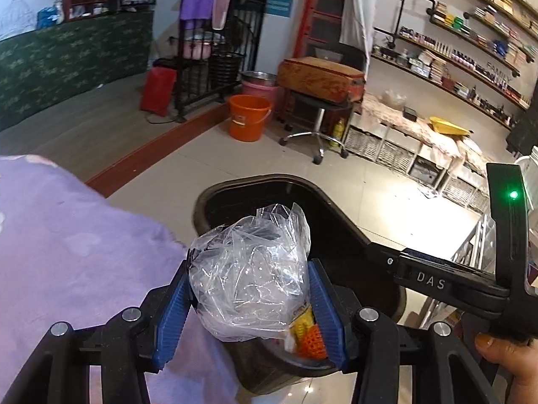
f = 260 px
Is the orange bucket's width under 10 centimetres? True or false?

false

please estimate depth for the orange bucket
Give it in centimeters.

157.4 centimetres

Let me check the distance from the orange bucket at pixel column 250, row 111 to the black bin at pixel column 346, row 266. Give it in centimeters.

138.6 centimetres

